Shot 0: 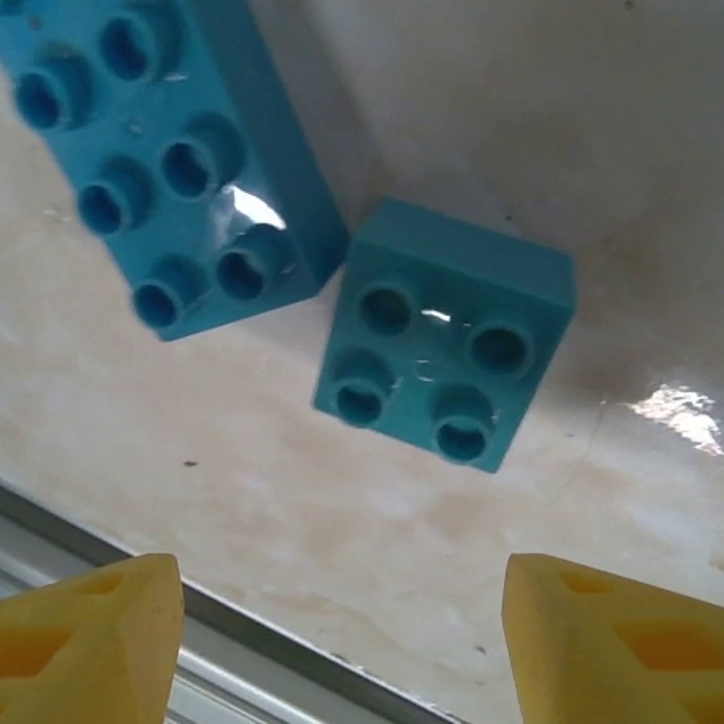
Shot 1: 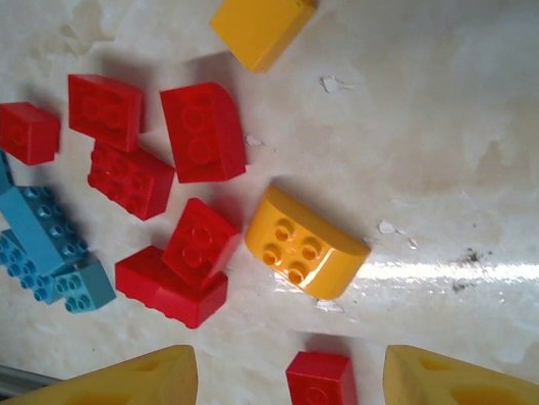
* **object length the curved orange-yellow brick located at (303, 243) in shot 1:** 5.9 centimetres
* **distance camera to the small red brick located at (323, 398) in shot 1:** 21.7 centimetres
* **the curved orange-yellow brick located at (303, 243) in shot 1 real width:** 3.6 centimetres
